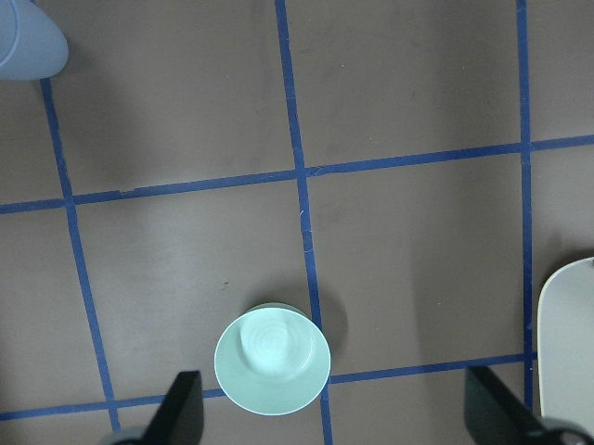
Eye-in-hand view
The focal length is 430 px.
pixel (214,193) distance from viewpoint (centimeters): 45.2
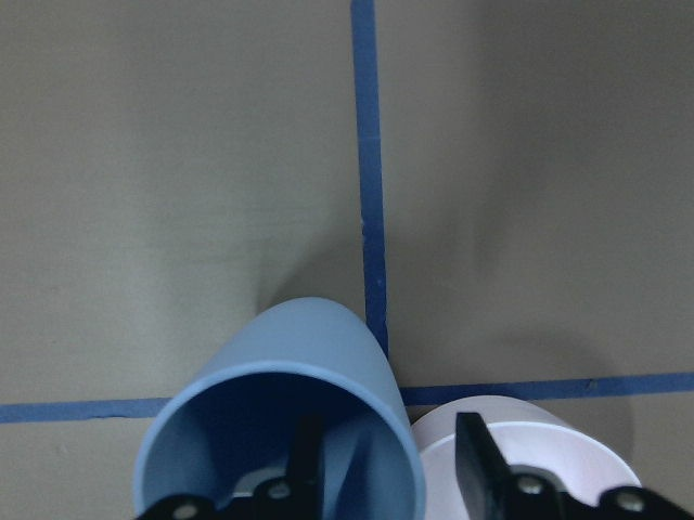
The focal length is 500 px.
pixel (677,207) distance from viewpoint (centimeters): 22.2
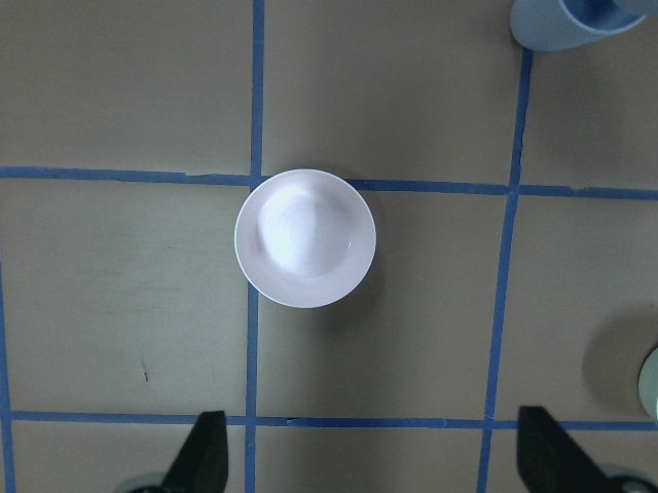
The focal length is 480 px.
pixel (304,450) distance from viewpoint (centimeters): 48.5
